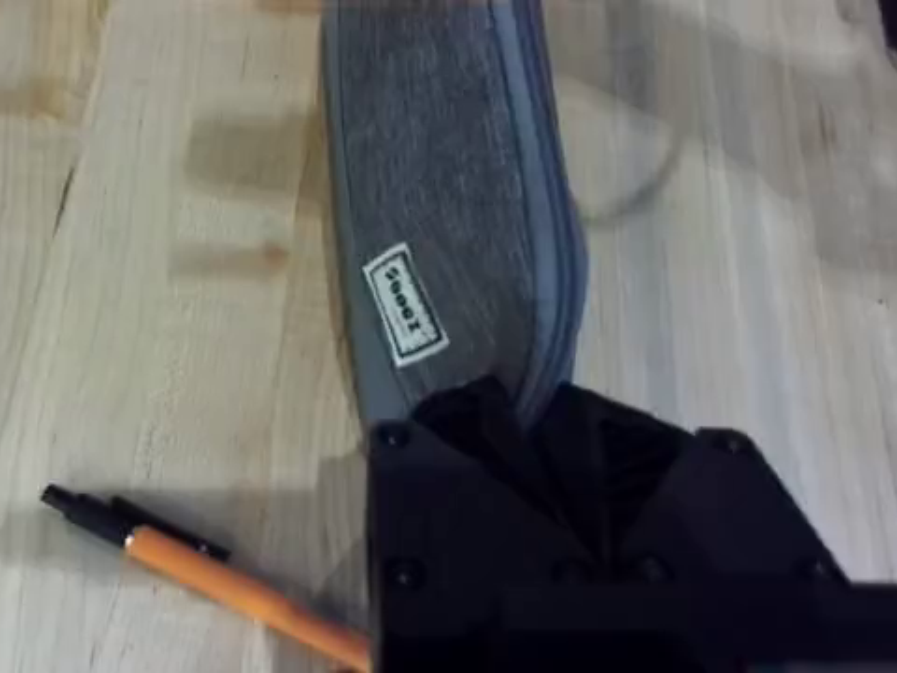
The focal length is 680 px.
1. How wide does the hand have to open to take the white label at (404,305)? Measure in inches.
Roughly 0.7 in.
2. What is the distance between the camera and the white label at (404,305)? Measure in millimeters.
Roughly 225 mm.
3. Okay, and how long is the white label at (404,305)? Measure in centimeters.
Roughly 3.8 cm.
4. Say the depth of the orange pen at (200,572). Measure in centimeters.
Roughly 22.0 cm.
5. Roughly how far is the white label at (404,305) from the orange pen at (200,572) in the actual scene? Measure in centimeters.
Roughly 10.9 cm.
